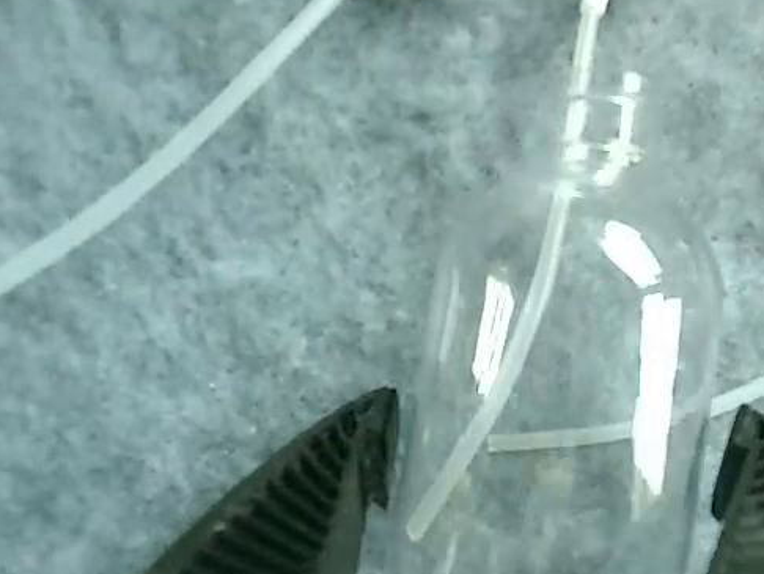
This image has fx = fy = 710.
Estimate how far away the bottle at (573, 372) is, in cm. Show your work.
Actual size ≈ 5.2 cm
Endpoints: (424, 357), (712, 386)
Size in the image = sqrt((712 - 424)^2 + (386 - 357)^2) = 289 px
Depth = focal length * actual size / size in the image = 710 * 5.2 / 289 = 12.8 cm
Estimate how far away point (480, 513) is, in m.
0.118
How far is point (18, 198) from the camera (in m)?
0.110
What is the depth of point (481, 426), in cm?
11.8
